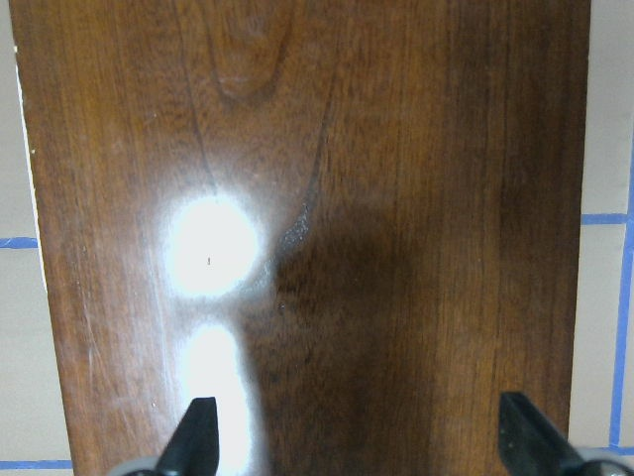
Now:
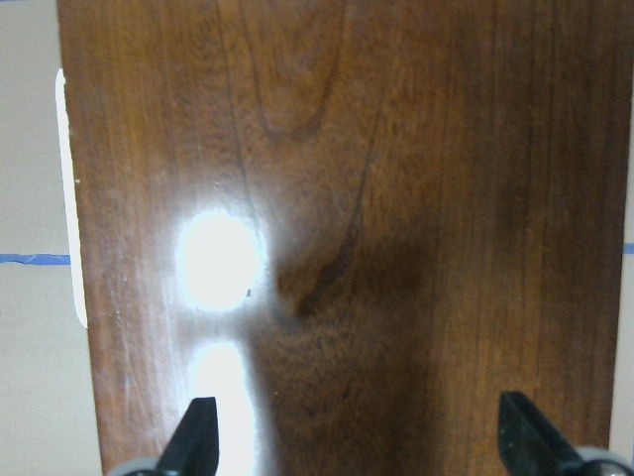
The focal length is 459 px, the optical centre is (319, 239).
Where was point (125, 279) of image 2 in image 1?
[84, 249]
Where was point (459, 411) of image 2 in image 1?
[423, 375]
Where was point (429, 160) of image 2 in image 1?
[386, 122]
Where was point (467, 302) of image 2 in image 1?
[427, 266]
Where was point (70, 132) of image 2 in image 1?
[24, 101]
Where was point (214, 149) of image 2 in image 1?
[169, 115]
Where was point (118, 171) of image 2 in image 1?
[73, 139]
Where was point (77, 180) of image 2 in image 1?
[33, 151]
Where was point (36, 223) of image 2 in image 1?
[11, 207]
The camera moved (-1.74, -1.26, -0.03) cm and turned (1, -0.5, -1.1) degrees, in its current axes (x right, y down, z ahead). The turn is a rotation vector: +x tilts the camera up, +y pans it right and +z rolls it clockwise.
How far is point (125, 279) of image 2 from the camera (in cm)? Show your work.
Same point in image 1: (84, 249)
Lens distortion: small
Without the rotation = (84, 249) rotated by (-1, 0.5, 1.1) degrees = (89, 252)
Shift in x = 89 − 125 = -36 px
Pixels from centre = 89 − 319 = -230 px
Depth = (focal length × move right − pixels from centre × move ahead) ÷ shift = (459 × (-1.74) − (-230) × (-0.03)) ÷ (-36) = (-798.66 − 6.9) ÷ (-36) = -805.56 ÷ (-36) = 22.4 cm
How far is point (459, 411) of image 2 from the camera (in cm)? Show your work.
Same point in image 1: (423, 375)
Lens distortion: small
Without the rotation = (423, 375) rotated by (-1, 0.5, 1.1) degrees = (425, 386)
Shift in x = 425 − 459 = -34 px
Pixels from centre = 425 − 319 = 106 px
Depth = (focal length × move right − pixels from centre × move ahead) ÷ shift = (459 × (-1.74) − 106 × (-0.03)) ÷ (-34) = (-798.66 − (-3.18)) ÷ (-34) = -795.48 ÷ (-34) = 23.4 cm
